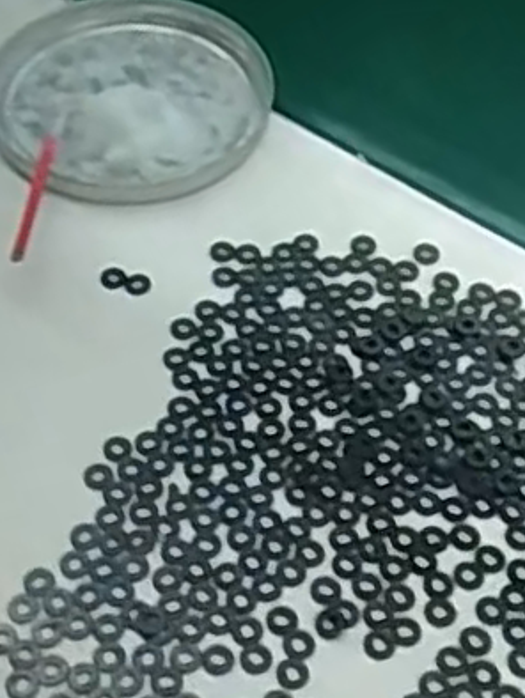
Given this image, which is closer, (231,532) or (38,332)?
(231,532)

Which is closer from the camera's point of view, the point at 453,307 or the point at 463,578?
the point at 463,578

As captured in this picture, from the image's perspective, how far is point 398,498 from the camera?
38.9cm

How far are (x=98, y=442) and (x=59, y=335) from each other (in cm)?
5.6

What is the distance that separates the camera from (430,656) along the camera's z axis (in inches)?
13.87

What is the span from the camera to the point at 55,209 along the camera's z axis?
0.467 metres

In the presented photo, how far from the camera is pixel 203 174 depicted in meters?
0.481

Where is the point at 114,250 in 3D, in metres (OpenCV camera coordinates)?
(-0.062, -0.041, 0.456)

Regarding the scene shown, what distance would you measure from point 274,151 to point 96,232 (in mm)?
91

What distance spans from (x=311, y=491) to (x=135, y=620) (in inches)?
3.12

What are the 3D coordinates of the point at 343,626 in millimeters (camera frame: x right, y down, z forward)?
(27, 93, 357)

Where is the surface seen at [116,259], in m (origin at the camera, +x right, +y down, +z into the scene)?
(-0.061, -0.037, 0.452)

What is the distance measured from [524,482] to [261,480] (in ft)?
0.312

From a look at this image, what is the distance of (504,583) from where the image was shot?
0.369 m

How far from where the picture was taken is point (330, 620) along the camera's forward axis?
35.8 centimetres

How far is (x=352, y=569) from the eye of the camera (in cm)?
36.9

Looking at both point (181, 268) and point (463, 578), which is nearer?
point (463, 578)

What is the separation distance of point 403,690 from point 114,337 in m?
0.176

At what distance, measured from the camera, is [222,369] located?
1.375ft

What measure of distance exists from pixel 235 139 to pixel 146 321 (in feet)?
0.369

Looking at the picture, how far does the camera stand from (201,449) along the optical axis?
0.397m
